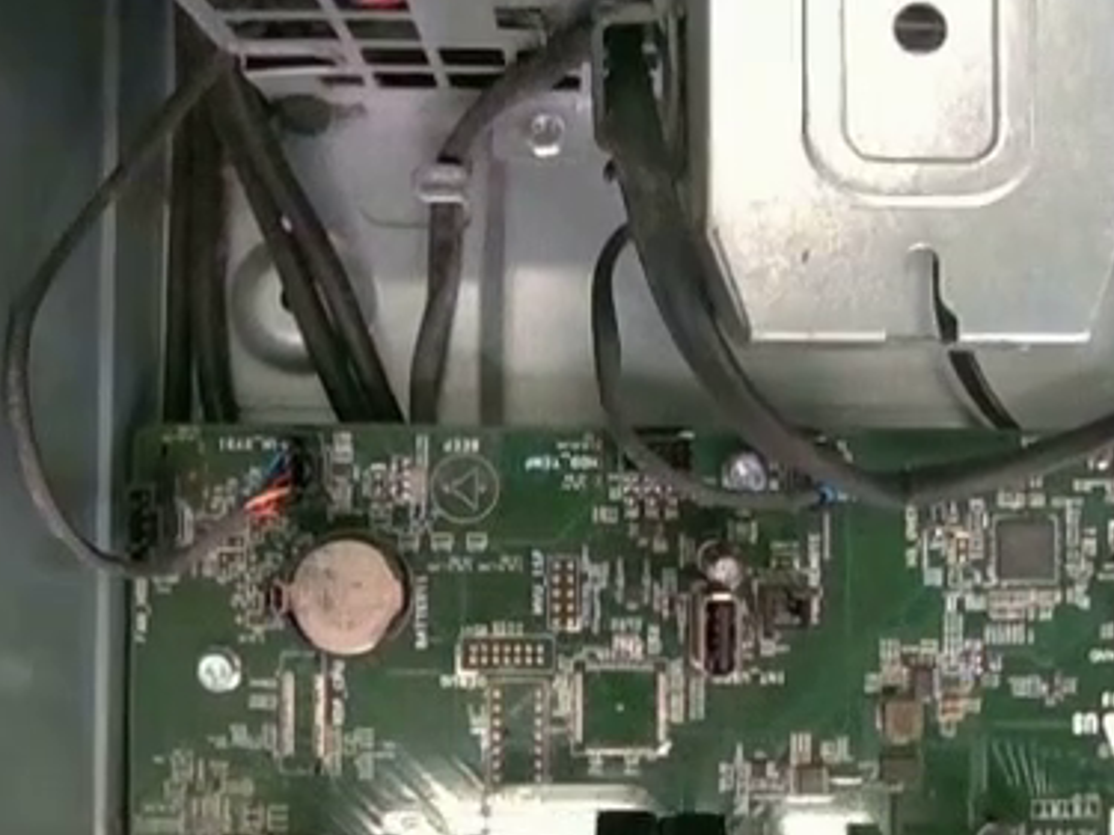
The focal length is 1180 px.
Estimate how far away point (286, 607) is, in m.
0.208
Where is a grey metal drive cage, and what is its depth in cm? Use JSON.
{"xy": [913, 40], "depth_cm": 13.5}
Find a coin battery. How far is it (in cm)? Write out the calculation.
Location: (354, 589)
Opposite edges: (349, 536), (349, 655)
Apparent span = 655 - 536 = 119 px
Real span ≈ 2.1 cm
Distance from the camera = focal length × real span / apparent span = 1180 × 2.1 / 119 = 20.8 cm
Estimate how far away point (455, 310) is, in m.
0.229
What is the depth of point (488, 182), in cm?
22.9
